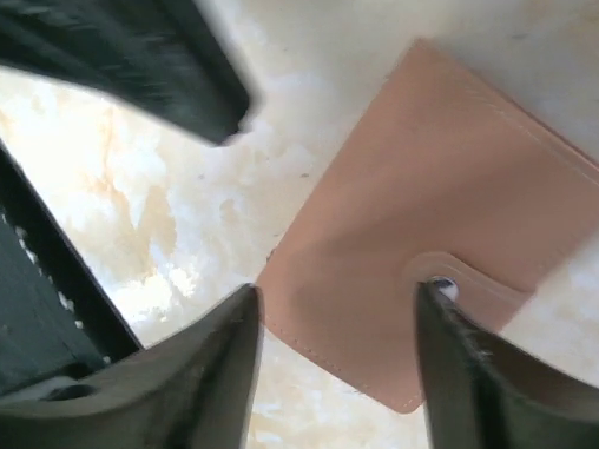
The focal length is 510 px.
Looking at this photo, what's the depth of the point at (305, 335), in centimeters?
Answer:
17.0 cm
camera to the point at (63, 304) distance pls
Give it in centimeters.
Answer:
23.3 cm
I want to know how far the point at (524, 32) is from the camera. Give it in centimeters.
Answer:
14.3 cm
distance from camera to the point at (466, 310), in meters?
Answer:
0.150 m
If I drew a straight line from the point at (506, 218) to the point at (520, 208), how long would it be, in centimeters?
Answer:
0.5 cm
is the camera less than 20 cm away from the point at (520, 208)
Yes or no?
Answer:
yes
